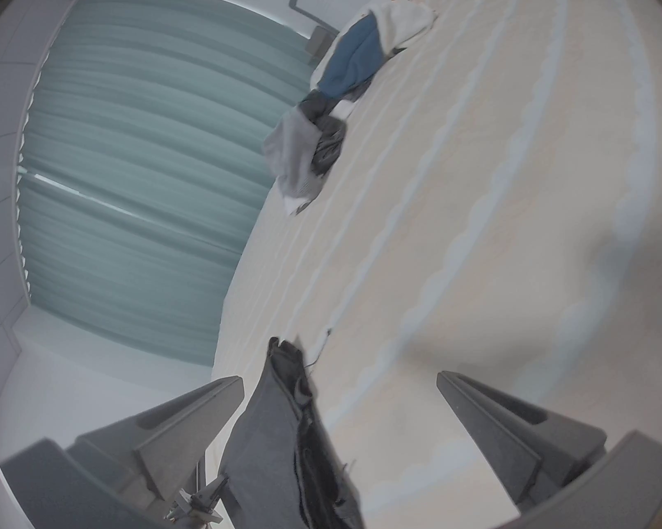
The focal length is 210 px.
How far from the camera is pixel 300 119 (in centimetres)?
36.5

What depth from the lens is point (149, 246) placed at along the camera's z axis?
140.8 cm

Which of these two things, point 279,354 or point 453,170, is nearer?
point 453,170

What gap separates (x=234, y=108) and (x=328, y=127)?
1.263 meters

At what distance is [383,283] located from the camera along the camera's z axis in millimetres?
168

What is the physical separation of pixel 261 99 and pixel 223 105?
0.836ft

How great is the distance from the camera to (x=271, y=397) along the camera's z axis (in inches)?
9.28

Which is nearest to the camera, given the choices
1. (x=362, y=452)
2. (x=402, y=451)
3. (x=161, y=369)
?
(x=402, y=451)

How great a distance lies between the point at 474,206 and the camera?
0.387 feet

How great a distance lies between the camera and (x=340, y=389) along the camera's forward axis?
16.7cm

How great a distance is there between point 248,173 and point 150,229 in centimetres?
90.8

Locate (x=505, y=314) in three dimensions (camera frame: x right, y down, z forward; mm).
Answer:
(86, 24, 84)

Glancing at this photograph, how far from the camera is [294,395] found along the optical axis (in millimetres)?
199

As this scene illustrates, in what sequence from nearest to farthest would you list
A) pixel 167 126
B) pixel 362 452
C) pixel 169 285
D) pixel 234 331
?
pixel 362 452 < pixel 234 331 < pixel 167 126 < pixel 169 285

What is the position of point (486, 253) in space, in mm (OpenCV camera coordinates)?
(87, -7, 103)

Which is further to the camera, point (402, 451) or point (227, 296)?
point (227, 296)

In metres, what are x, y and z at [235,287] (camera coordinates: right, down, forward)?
(-0.506, 0.119, 1.071)

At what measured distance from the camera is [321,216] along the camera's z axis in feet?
1.097

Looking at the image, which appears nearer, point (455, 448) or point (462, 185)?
point (455, 448)

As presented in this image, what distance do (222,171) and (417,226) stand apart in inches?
62.33

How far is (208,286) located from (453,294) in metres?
2.006

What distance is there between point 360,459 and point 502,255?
163 mm

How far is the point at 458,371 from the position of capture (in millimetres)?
94
